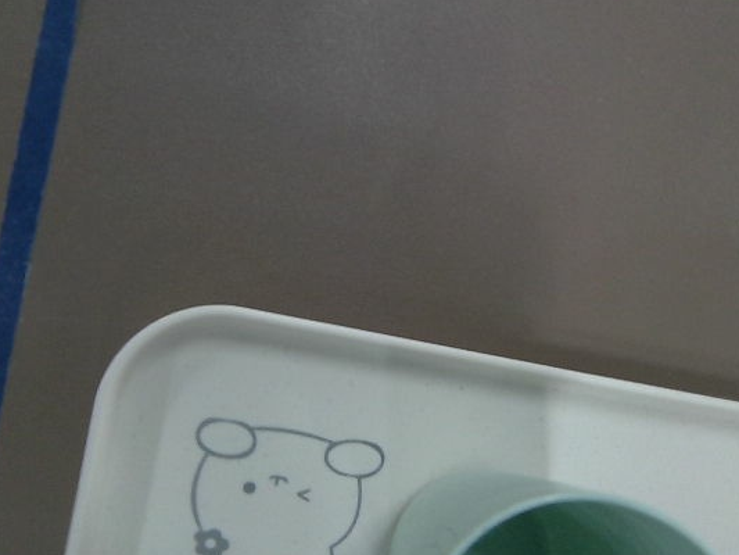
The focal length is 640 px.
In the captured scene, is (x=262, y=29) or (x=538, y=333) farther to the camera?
(x=538, y=333)

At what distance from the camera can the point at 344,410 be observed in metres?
0.209

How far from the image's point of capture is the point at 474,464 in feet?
0.715

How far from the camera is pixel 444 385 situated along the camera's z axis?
0.215 meters

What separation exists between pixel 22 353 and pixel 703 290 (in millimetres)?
233

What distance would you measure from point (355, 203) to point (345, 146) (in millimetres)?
19

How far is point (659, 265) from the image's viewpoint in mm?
234

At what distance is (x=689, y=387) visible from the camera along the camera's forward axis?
238 mm

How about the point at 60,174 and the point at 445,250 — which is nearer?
the point at 60,174

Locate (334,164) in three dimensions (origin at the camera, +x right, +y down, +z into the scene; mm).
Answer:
(-11, -37, 209)

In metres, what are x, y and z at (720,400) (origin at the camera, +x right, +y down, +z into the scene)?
(0.126, 0.044, 0.235)

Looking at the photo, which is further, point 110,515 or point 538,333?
point 538,333

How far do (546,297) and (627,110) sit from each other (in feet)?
0.237

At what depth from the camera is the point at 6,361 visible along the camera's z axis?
0.625ft

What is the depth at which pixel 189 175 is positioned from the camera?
0.200 m

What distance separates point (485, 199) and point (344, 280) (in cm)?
5.6

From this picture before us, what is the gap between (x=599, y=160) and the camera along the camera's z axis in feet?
0.748

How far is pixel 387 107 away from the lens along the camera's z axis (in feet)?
0.696

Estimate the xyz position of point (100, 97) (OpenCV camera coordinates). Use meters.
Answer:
(-0.083, -0.055, 0.194)

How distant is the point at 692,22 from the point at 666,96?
29 mm

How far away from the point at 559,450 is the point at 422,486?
50 millimetres
